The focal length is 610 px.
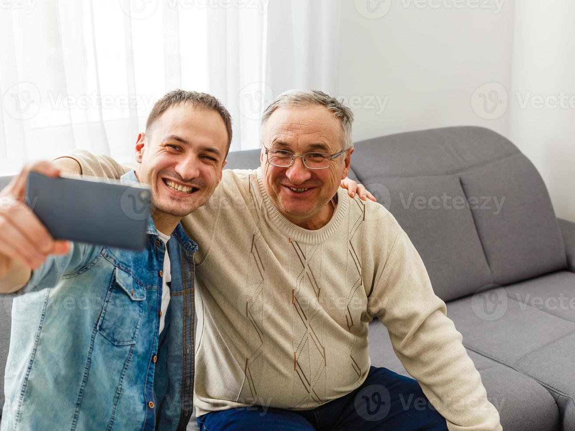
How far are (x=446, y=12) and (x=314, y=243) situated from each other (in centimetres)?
185

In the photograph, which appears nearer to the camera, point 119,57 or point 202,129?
point 202,129

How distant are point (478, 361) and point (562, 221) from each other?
4.00ft

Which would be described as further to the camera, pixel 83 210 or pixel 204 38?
pixel 204 38

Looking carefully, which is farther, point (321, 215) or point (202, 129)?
point (321, 215)

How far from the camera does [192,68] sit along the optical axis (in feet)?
7.37

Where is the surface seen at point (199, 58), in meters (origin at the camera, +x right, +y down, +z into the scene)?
(-0.33, -0.58, 2.25)

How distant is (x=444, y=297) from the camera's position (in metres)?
2.30

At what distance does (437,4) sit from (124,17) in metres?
1.54

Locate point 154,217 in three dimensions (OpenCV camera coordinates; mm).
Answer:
(-281, 5, 1282)

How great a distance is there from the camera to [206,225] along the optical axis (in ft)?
4.79

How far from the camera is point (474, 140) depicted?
2.70 metres

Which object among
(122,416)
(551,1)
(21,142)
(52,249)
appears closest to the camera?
(52,249)

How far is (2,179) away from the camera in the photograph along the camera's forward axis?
174 centimetres

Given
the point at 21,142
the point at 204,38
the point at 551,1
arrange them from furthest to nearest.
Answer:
1. the point at 551,1
2. the point at 204,38
3. the point at 21,142

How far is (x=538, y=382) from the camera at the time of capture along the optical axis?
1.85m

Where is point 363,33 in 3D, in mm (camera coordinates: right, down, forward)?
(337, -811, 2712)

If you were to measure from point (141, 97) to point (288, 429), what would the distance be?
126 cm

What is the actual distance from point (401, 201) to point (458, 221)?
28 cm

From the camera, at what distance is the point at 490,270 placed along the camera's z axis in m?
2.45

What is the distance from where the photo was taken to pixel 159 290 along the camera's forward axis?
1295 millimetres

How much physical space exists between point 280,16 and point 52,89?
0.91 m

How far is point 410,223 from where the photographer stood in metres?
2.27
